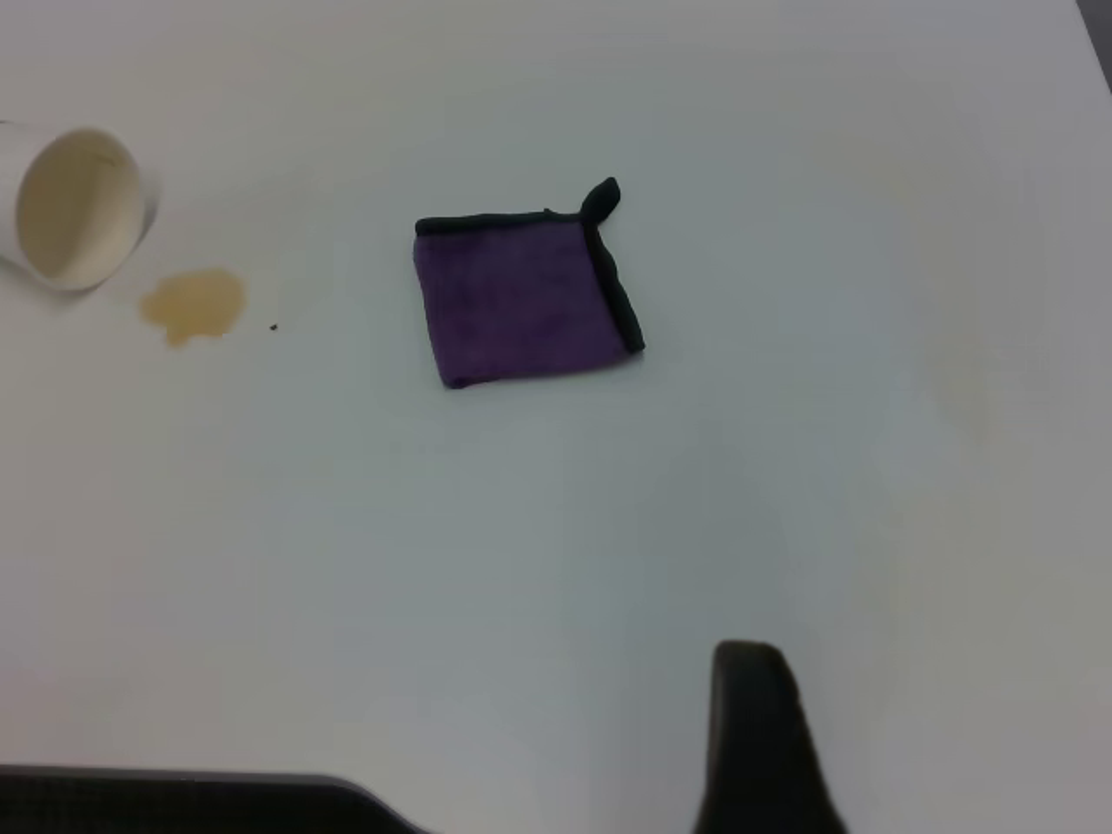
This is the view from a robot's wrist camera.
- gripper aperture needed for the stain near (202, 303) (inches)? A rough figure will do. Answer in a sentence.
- I'd say 2 inches.
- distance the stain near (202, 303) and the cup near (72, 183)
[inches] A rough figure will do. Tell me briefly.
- Best guess: 4 inches.
